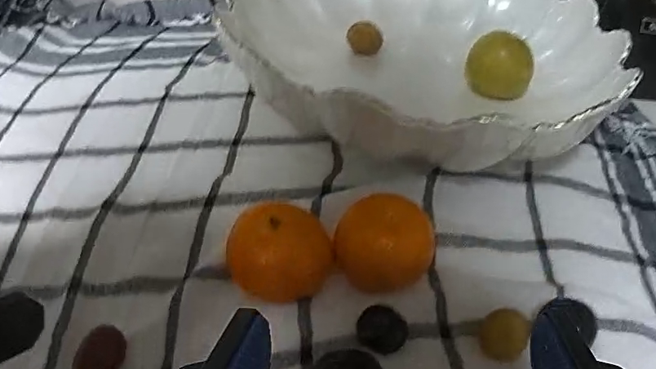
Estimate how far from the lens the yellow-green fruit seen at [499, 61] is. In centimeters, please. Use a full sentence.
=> Looking through the camera, the yellow-green fruit seen at [499, 61] is about 33.3 cm away.
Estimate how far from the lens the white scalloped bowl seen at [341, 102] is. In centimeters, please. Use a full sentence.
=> Looking through the camera, the white scalloped bowl seen at [341, 102] is about 22.5 cm away.
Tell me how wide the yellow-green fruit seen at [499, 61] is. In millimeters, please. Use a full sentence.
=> The yellow-green fruit seen at [499, 61] has a width of 47 mm.
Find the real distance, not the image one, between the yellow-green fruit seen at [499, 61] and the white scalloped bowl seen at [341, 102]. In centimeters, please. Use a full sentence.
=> The distance separating the yellow-green fruit seen at [499, 61] and the white scalloped bowl seen at [341, 102] is roughly 15.0 cm.
